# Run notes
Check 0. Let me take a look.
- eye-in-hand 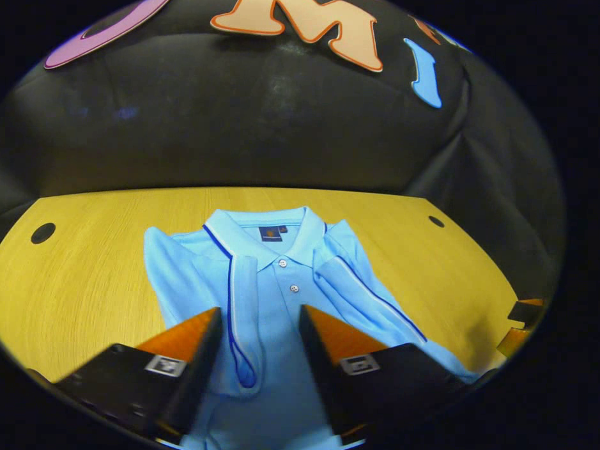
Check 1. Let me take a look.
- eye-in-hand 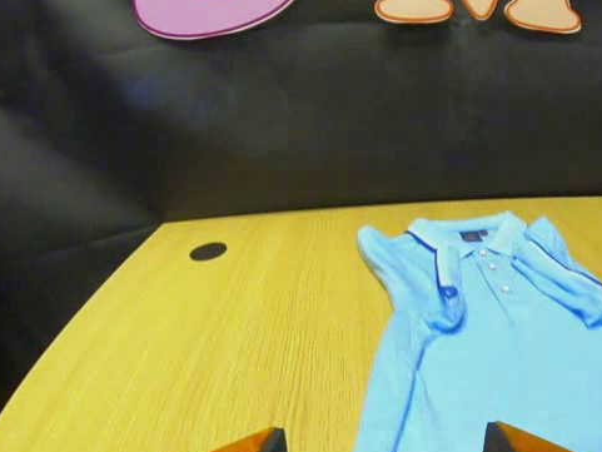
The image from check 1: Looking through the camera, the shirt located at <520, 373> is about 23.9 centimeters away.
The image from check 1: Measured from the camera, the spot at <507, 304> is 31.9 centimeters away.
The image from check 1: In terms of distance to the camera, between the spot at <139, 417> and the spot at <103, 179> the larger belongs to the spot at <103, 179>.
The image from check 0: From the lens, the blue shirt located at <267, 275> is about 18.7 centimeters away.
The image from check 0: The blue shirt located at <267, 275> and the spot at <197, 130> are 25.6 centimeters apart.
